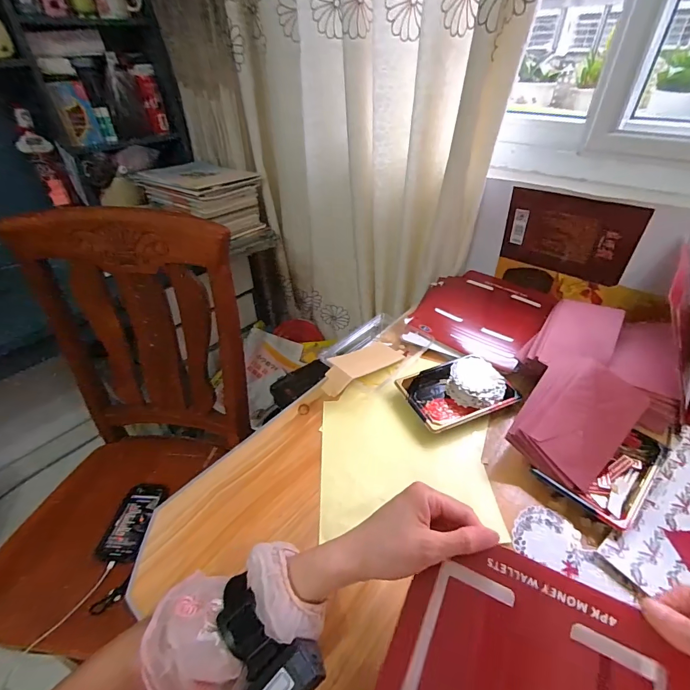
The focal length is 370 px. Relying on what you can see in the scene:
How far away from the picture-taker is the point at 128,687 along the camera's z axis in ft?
0.938

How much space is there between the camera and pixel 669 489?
446mm

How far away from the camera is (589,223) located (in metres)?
0.692

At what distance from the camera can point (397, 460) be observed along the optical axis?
0.498m

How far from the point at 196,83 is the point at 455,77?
758 mm

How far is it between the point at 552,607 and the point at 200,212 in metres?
1.009

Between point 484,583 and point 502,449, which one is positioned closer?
point 484,583

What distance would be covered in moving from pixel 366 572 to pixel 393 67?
826 millimetres

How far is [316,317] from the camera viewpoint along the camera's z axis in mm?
1353

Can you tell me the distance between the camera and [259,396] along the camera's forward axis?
4.208 ft

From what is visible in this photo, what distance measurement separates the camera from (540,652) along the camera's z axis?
0.273 meters

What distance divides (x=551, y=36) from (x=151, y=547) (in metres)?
1.449

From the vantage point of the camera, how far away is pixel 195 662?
28.7 cm

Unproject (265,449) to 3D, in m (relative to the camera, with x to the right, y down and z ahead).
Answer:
(-0.111, 0.146, 0.521)

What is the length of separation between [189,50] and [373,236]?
0.710 m

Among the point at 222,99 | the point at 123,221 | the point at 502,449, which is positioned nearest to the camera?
the point at 502,449

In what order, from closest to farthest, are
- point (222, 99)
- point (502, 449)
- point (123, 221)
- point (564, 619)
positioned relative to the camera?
1. point (564, 619)
2. point (502, 449)
3. point (123, 221)
4. point (222, 99)

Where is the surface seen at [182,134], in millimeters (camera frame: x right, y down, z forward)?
(-496, -643, 1137)

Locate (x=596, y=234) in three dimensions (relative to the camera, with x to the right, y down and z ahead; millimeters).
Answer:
(474, -208, 693)

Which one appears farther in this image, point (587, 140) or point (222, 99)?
point (222, 99)

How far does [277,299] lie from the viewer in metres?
1.344

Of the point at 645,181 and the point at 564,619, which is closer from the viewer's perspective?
the point at 564,619

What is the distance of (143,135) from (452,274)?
3.088ft
